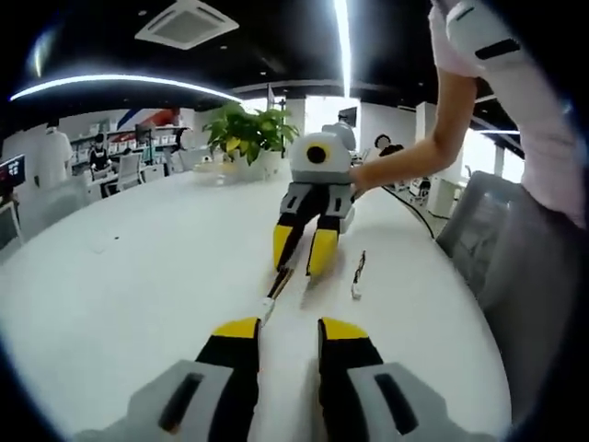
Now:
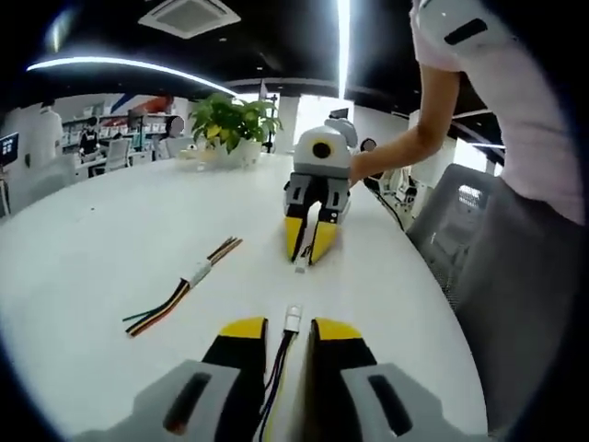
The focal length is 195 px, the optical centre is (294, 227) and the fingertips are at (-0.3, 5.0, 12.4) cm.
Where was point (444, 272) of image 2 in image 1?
[468, 269]
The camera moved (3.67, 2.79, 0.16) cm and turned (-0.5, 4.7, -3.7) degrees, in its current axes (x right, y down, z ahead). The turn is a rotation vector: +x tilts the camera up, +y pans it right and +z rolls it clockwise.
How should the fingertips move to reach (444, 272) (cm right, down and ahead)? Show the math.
Match in image 1: (468, 269)
Lens distortion: too large to triangulate
Estimated depth: about 18.9 cm
Right of the camera: about 19.3 cm
Down from the camera: about 5.7 cm
Offset = (right, down, depth) - fingertips = (19.3, 5.7, 18.9) - (-0.3, 5.0, 12.4) = (19.6, 0.7, 6.5) cm
Would closing now pinch that exact spot? no
